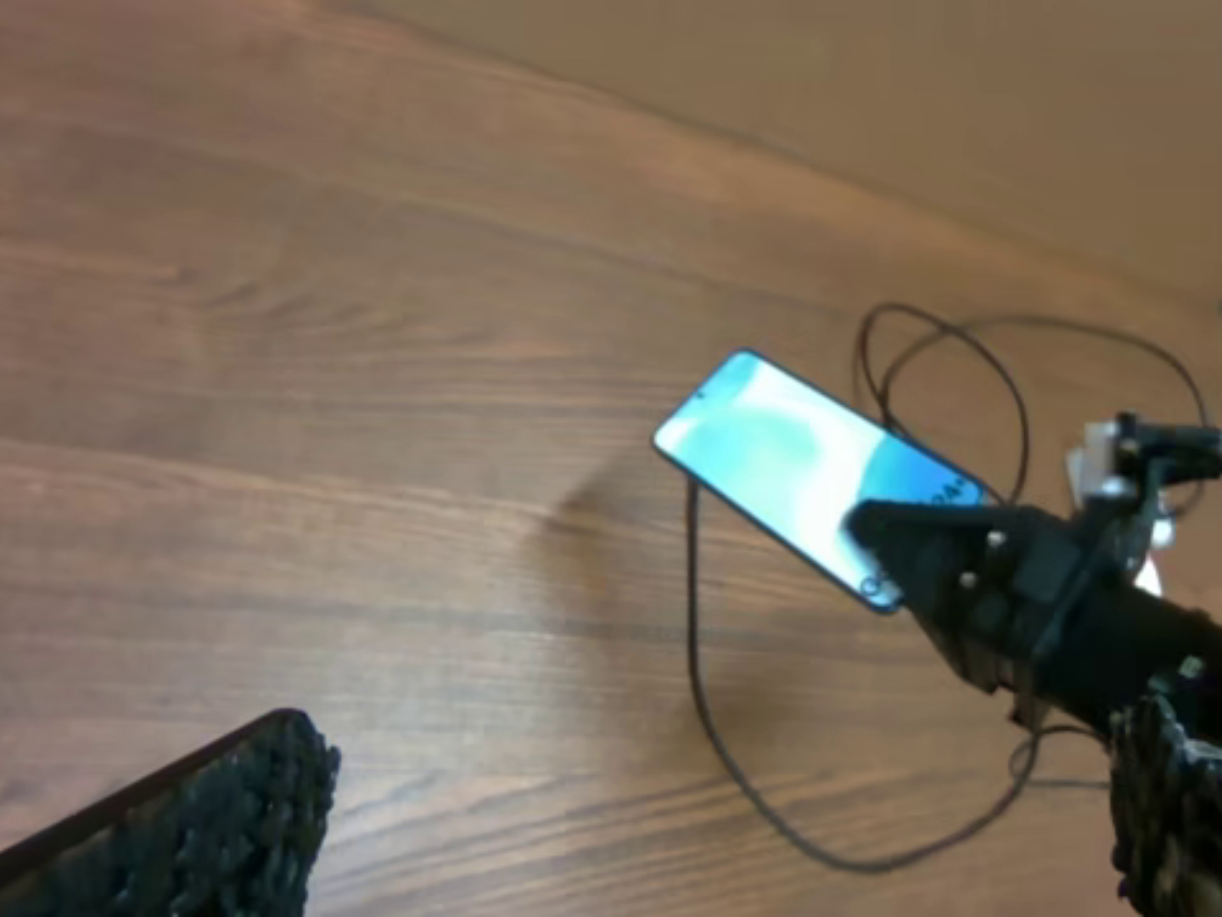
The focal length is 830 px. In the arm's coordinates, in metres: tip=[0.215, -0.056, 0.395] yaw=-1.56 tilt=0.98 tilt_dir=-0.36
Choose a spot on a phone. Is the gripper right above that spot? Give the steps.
Phone: at (775, 447)
Going straight down, the gripper lands at: (352, 813)
Gap right in the picture: about 0.147 m
Gap up in the picture: about 0.166 m
Picture right, in the arm's axes = (cos(yaw), sin(yaw)) = (cos(-1.56), sin(-1.56)) = (0.011, -1.000)
Picture up, in the arm's axes = (-sin(yaw), cos(yaw)) = (1.000, 0.011)
Move = gap right * picture right + gap up * picture up = 0.147 * (0.011, -1.000) + 0.166 * (1.000, 0.011) = (0.168, -0.145) m
New position = tip + move = (0.215, -0.056) + (0.168, -0.145) = (0.383, -0.201) m
Length of the move = sqrt(0.168^2 + (-0.145)^2) = 0.222 m
Lined up (within 0.02 m)? 0.222 >= 0.02, so no
